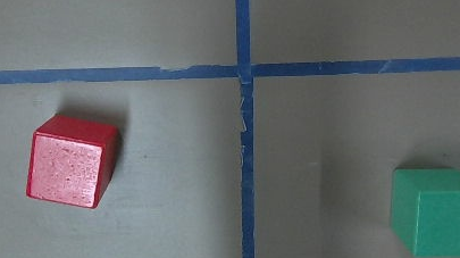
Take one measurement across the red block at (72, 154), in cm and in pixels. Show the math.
True size ≈ 6.3 cm
Edge pixels: (64, 202), (79, 119)
Size in the image = √((79 - 64)² + (202 - 119)²) = 84 px
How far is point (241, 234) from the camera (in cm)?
42.0
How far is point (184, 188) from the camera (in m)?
0.412
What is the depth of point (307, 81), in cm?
39.3
